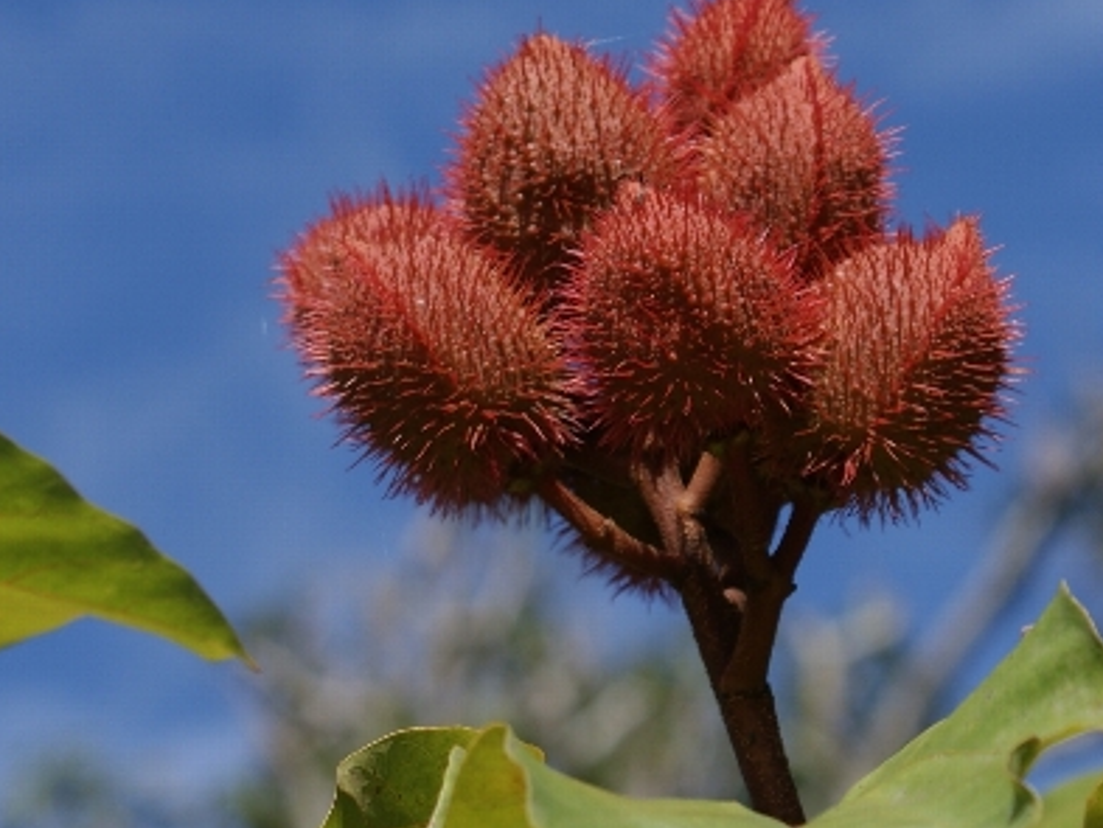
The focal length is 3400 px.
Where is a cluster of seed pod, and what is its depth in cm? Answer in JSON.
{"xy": [658, 284], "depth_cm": 42.0}
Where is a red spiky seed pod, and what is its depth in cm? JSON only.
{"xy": [425, 349], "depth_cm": 43.7}
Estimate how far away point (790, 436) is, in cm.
42.8
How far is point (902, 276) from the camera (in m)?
0.43
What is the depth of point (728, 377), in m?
0.42
